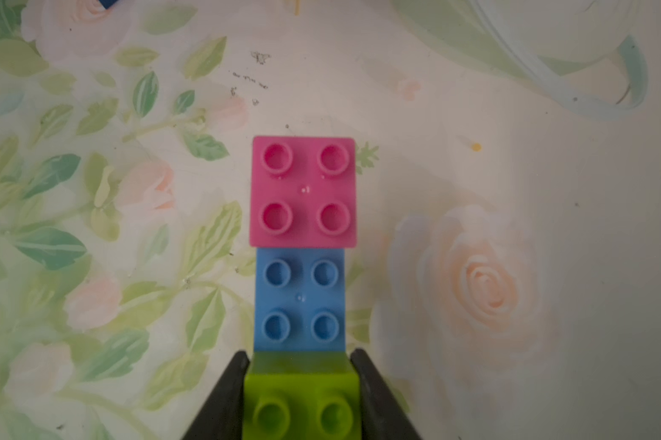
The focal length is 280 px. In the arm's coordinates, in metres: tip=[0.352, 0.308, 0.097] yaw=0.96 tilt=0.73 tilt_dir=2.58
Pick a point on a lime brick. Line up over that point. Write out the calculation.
Lime brick: pixel (302, 388)
Where the gripper would land: (300, 359)
Offset right in the picture: about 0.001 m
Offset up in the picture: about -0.004 m
Picture right, in the arm's axes = (cos(yaw), sin(yaw)) = (cos(0.96), sin(0.96)) = (0.574, 0.819)
Picture up, in the arm's axes = (-sin(yaw), cos(yaw)) = (-0.819, 0.574)
Move = offset right * picture right + offset up * picture up = 0.001 * (0.574, 0.819) + (-0.004) * (-0.819, 0.574) = (0.004, -0.001) m
Target = tip + move = (0.352, 0.308) + (0.004, -0.001) = (0.356, 0.307) m
Distance to move = sqrt(0.004^2 + (-0.001)^2) = 0.004 m
Already lined up (within 0.02 m)? 0.004 < 0.02, so yes
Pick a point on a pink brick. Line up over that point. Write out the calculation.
Pink brick: pixel (302, 190)
Where the gripper would land: (300, 359)
Offset right in the picture: about 0.001 m
Offset up in the picture: about 0.051 m
Picture right, in the arm's axes = (cos(yaw), sin(yaw)) = (cos(0.96), sin(0.96)) = (0.574, 0.819)
Picture up, in the arm's axes = (-sin(yaw), cos(yaw)) = (-0.819, 0.574)
Move = offset right * picture right + offset up * picture up = 0.001 * (0.574, 0.819) + 0.051 * (-0.819, 0.574) = (-0.041, 0.030) m
Target = tip + move = (0.352, 0.308) + (-0.041, 0.030) = (0.311, 0.338) m
Distance to move = sqrt((-0.041)^2 + 0.030^2) = 0.051 m
Already lined up (within 0.02 m)? 0.051 >= 0.02, so no
